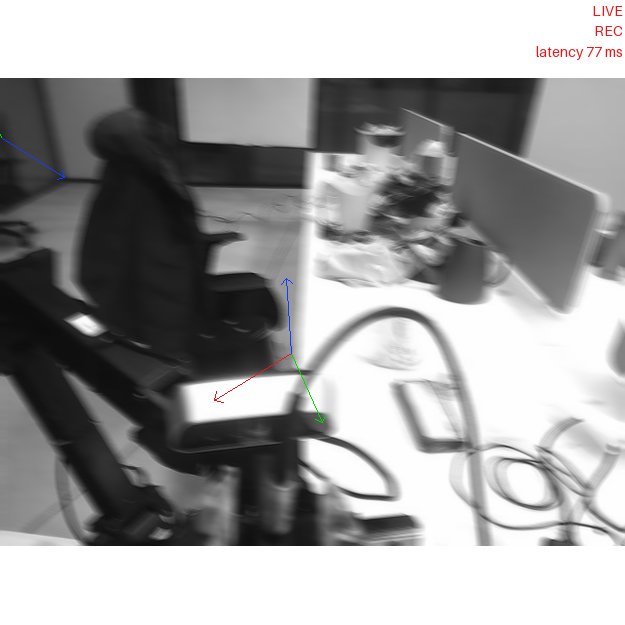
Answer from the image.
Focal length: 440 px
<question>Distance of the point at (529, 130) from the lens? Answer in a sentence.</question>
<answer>The z-distance from the camera to the point at (529, 130) is 3.75 metres.</answer>
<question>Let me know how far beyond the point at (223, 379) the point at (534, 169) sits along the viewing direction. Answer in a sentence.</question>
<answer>The extra depth of the point at (534, 169) over the point at (223, 379) is 1.12 metres.</answer>
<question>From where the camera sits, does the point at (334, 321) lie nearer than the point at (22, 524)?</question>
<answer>Yes</answer>
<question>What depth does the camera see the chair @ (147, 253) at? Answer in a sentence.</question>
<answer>The chair @ (147, 253) sits 1.48 metres from the camera.</answer>
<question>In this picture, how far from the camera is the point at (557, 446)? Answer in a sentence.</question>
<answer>Along the camera's viewing axis, the point at (557, 446) is 0.79 metres out.</answer>
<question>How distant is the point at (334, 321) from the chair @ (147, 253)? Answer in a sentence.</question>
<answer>A straight line from the chair @ (147, 253) to the point at (334, 321) would be 0.72 metres long.</answer>
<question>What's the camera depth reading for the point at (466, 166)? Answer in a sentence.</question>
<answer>Seen from the camera, the point at (466, 166) lies at a depth of 1.92 metres.</answer>
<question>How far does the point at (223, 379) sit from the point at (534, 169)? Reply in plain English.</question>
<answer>Straight-line distance, the point at (534, 169) to the point at (223, 379): 1.39 metres.</answer>
